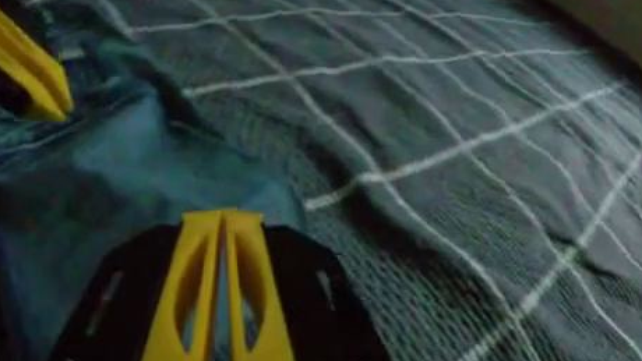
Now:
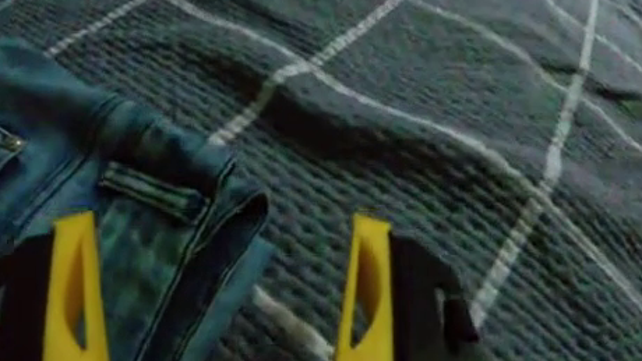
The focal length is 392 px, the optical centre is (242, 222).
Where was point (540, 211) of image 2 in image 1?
[511, 328]
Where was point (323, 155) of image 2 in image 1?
[376, 242]
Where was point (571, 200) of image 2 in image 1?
[535, 329]
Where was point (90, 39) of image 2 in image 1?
[230, 94]
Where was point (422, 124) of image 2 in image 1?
[447, 244]
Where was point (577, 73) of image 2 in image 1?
[572, 245]
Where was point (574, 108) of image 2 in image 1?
[560, 270]
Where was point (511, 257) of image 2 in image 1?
[481, 350]
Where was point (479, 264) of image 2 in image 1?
[458, 346]
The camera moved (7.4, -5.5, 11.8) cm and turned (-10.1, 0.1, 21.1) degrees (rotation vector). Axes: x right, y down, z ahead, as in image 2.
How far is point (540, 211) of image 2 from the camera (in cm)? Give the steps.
Match in image 1: (511, 328)
Lens distortion: too large to triangulate
Depth by eye ≈ 27.2 cm
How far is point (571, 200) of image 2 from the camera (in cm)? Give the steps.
Match in image 1: (535, 329)
Lens distortion: too large to triangulate
Depth by eye ≈ 27.3 cm
